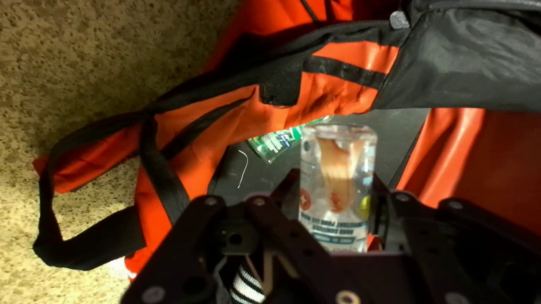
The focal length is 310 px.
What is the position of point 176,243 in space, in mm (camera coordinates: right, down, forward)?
(-30, 29, 97)

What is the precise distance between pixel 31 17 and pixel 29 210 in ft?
0.598

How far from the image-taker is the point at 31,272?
0.333 metres

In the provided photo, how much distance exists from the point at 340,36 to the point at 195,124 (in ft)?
0.444

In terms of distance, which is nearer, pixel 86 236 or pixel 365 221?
pixel 365 221

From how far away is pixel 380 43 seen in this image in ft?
0.729

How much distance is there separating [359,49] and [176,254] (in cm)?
19.7

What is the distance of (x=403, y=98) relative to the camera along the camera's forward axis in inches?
9.79

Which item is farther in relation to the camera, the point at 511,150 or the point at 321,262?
the point at 511,150

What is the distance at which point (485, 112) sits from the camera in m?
0.337

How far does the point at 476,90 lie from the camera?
23.5 cm

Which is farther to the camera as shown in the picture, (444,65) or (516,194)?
(516,194)

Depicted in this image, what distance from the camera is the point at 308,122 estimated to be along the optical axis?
0.896ft

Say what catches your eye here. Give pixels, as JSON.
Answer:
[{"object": "clear bottle", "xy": [336, 169]}]

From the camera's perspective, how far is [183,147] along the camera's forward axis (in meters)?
0.268

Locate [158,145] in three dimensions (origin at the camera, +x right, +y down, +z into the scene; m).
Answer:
(-0.094, -0.006, 0.256)

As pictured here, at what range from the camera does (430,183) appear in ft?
1.210

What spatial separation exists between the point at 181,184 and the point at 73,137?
0.335 ft
